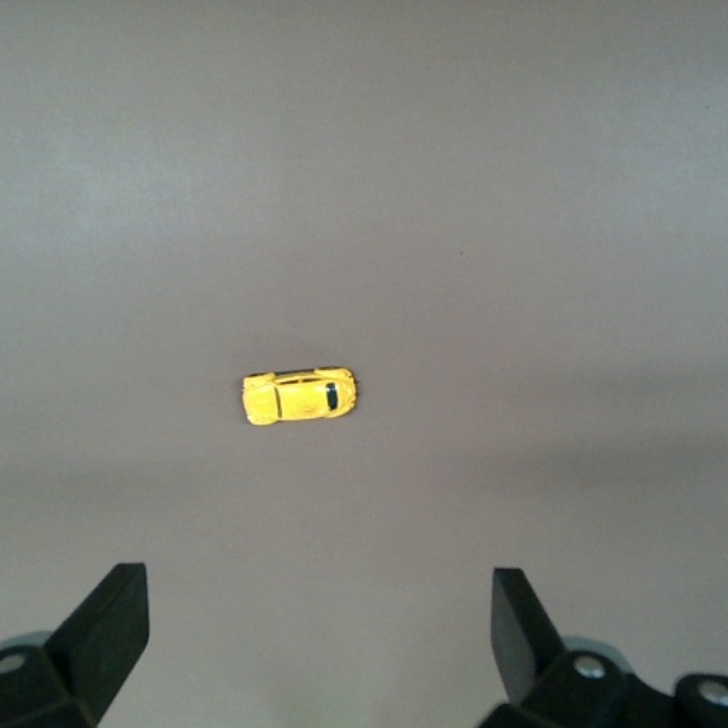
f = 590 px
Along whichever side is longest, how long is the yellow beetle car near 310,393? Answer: 10.5 cm
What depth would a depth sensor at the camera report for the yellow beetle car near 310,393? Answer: 53.1 cm
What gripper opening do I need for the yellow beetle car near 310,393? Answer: 4.5 cm
